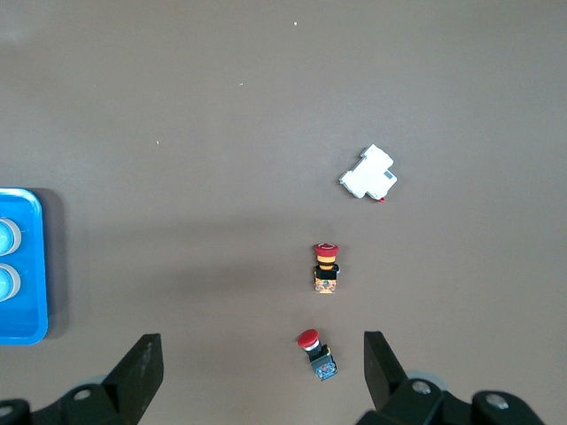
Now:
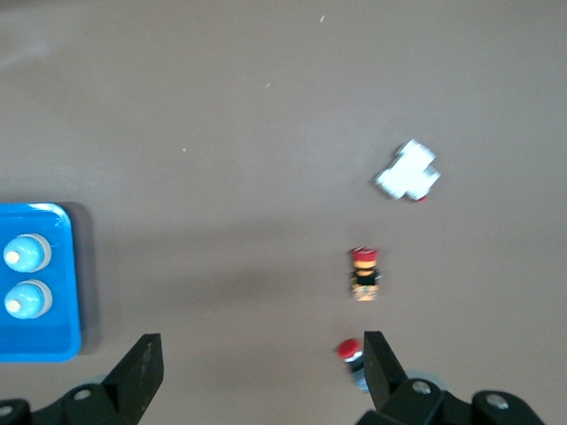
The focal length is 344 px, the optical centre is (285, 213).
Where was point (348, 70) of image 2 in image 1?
[318, 74]
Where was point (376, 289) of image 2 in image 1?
[336, 283]
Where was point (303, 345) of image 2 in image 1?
[266, 334]
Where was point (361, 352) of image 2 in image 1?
[318, 342]
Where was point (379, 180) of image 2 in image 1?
[343, 180]
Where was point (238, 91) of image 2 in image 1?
[212, 89]
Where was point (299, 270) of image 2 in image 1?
[264, 263]
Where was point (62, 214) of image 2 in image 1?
[33, 200]
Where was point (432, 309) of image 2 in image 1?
[388, 303]
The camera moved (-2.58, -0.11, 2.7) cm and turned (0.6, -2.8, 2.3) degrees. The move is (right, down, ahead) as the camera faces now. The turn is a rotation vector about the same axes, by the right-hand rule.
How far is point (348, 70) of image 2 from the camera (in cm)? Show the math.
Match in image 1: (318, 74)
Lens distortion: small
Without the rotation = (318, 74) rotated by (-0.6, 2.8, -2.3) degrees = (329, 76)
Shift in x = 329 - 348 = -19 px
Pixels from centre = 329 - 285 = 44 px
Depth = (focal length * move right - pixels from centre * move ahead) / shift = (344 * (-2.58) - 44 * 2.7) / (-19) = (-887.52 - 118.8) / (-19) = -1006.32 / (-19) = 53.0 cm
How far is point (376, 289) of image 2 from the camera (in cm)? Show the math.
Match in image 1: (336, 283)
Lens distortion: small
Without the rotation = (336, 283) rotated by (-0.6, 2.8, -2.3) degrees = (356, 285)
Shift in x = 356 - 376 = -20 px
Pixels from centre = 356 - 285 = 71 px
Depth = (focal length * move right - pixels from centre * move ahead) / shift = (344 * (-2.58) - 71 * 2.7) / (-20) = (-887.52 - 191.7) / (-20) = -1079.22 / (-20) = 54.0 cm
